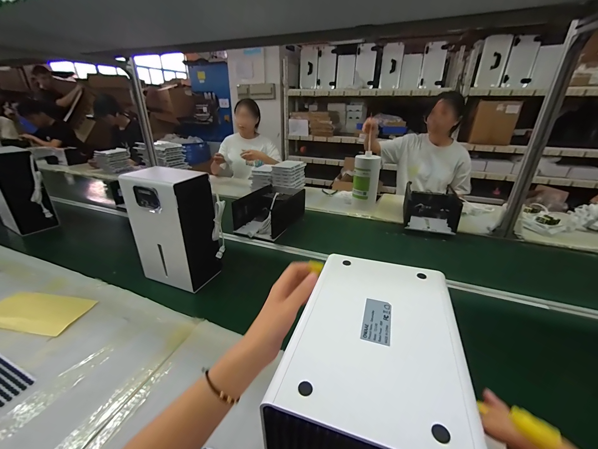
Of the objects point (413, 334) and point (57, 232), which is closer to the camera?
point (413, 334)

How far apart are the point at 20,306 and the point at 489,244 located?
1725 mm

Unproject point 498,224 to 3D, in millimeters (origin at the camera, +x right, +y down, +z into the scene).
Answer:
(849, 1, 1122)

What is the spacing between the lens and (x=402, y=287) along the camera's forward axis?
11.17 inches

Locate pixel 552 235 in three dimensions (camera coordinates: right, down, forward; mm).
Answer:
(1063, 47, 1106)

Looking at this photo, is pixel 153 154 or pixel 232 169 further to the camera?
pixel 232 169

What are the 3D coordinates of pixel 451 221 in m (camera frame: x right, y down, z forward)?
(0.665, -0.011, 1.149)

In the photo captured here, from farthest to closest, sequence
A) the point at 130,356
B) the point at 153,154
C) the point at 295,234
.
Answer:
the point at 153,154, the point at 295,234, the point at 130,356

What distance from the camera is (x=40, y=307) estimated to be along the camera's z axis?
2.342 ft

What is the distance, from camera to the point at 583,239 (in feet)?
3.620

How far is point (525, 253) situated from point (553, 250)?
90 millimetres

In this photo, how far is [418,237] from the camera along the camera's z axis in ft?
3.770

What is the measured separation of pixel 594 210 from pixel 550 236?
29.8 centimetres

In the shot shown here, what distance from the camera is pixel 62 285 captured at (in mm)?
863

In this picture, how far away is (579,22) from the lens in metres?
0.785

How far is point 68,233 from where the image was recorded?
1347 millimetres

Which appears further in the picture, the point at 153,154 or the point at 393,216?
the point at 153,154

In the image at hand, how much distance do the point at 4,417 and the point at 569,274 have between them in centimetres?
175.9

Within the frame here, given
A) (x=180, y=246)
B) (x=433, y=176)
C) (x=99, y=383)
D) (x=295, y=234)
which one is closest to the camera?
(x=99, y=383)

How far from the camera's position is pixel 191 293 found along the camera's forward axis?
2.699 ft

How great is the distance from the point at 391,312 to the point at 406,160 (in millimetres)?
1642

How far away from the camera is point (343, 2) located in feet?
4.509

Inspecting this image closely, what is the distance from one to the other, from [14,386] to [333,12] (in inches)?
74.20
